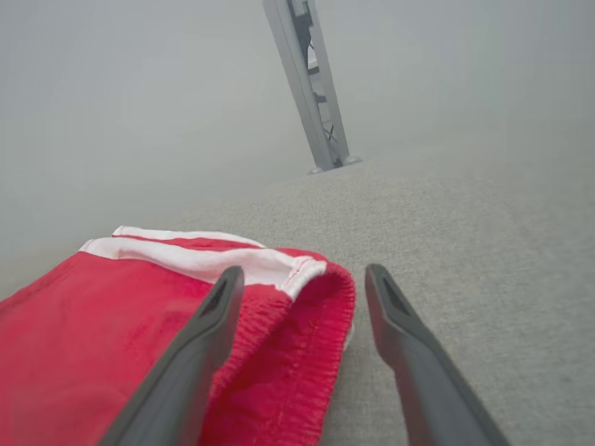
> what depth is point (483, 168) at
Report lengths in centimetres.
About 23.2 centimetres
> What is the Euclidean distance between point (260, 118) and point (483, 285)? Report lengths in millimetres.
About 519 millimetres
